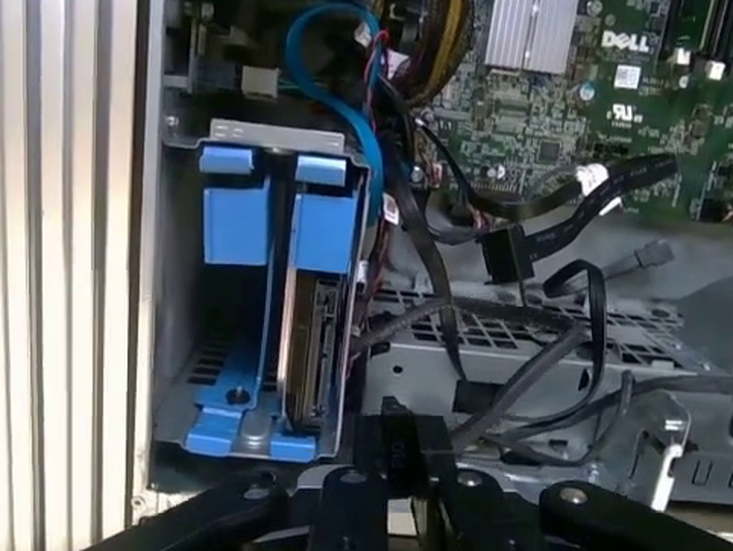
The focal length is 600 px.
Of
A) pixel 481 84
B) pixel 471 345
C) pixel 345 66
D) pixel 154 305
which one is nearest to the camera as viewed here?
pixel 154 305

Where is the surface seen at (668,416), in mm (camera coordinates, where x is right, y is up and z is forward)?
(115, -54, 232)

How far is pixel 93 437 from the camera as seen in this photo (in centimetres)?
39.8

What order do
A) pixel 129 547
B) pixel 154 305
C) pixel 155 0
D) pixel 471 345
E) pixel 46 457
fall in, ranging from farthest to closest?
pixel 46 457 > pixel 471 345 > pixel 154 305 > pixel 155 0 > pixel 129 547

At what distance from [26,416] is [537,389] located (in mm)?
325

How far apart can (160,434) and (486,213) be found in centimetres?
20.7

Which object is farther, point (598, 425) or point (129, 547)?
point (598, 425)

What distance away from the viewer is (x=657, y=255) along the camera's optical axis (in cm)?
34.9

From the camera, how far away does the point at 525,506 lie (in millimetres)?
108

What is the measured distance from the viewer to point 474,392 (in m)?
0.287

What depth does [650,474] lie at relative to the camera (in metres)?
0.237

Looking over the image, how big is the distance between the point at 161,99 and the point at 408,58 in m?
0.124

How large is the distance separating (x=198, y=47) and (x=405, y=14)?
129mm

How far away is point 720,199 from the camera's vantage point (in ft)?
1.116

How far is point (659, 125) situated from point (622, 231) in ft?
0.211

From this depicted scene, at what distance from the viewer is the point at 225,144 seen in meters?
0.195

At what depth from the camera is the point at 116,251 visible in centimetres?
36.4

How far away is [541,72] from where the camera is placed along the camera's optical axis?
1.053 ft

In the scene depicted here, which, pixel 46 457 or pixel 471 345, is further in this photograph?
pixel 46 457

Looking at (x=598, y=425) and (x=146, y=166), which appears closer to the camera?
(x=146, y=166)

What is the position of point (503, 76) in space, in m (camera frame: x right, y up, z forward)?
(0.074, 0.107, 0.321)

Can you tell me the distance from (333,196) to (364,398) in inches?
4.60

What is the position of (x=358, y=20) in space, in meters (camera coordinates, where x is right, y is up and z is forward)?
(-0.003, 0.111, 0.257)
